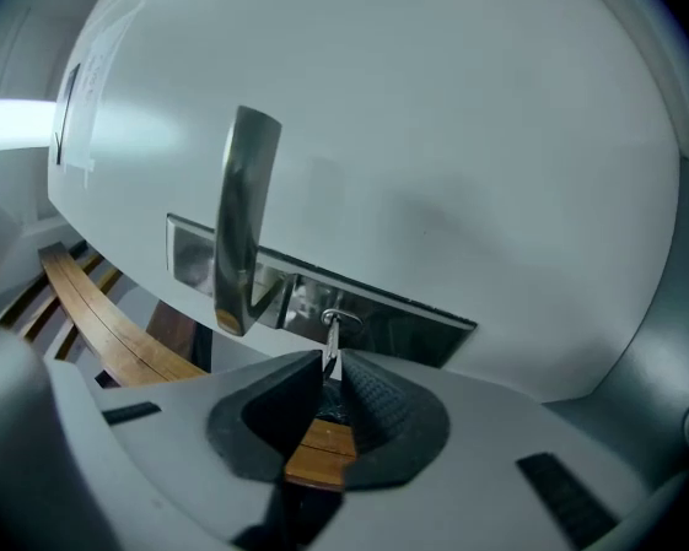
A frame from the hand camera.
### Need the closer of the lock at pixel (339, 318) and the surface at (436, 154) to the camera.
the surface at (436, 154)

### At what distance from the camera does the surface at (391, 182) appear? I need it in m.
0.121 m

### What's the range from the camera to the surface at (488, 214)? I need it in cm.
12.4 cm

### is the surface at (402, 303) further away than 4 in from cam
yes

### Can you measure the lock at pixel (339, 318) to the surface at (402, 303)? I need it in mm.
55 mm

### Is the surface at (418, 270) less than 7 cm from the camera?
no

